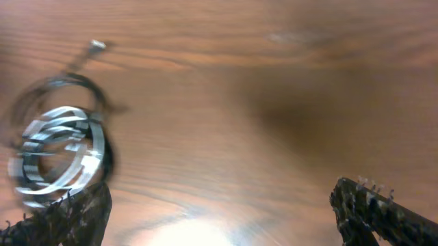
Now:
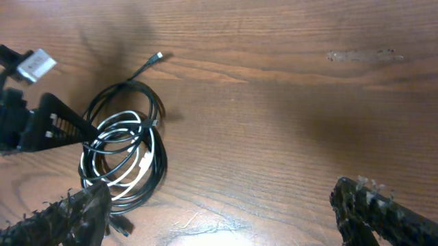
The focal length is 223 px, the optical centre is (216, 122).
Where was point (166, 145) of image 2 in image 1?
[113, 139]
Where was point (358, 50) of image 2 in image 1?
[295, 31]
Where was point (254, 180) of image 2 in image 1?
[207, 164]
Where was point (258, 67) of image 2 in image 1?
[204, 52]
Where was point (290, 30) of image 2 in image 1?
[233, 14]
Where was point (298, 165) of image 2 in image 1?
[247, 145]
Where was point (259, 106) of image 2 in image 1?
[207, 91]
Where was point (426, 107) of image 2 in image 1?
[354, 80]
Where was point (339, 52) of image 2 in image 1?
[277, 33]
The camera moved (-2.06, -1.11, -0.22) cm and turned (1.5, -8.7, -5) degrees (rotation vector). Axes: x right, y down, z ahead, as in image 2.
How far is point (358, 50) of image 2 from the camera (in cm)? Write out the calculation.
In image 1: (295, 31)
Lens distortion: small
Corrected for the turn = (295, 31) rotated by (-1.5, 8.7, 5) degrees = (343, 41)
Shift in x = 343 − 358 = -15 px
Pixels from centre = 343 − 216 = 127 px
Depth = (focal length × move right − pixels from centre × move ahead) / shift = (223 × (-2.06) − 127 × (-0.22)) / (-15) = (-459.38 − (-27.94)) / (-15) = -431.44 / (-15) = 28.8 cm
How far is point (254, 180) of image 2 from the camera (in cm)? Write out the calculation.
In image 1: (207, 164)
Lens distortion: small
Corrected for the turn = (207, 164) rotated by (-1.5, 8.7, 5) degrees = (237, 171)
Shift in x = 237 − 254 = -17 px
Pixels from centre = 237 − 216 = 21 px
Depth = (focal length × move right − pixels from centre × move ahead) / shift = (223 × (-2.06) − 21 × (-0.22)) / (-17) = (-459.38 − (-4.62)) / (-17) = -454.76 / (-17) = 26.8 cm
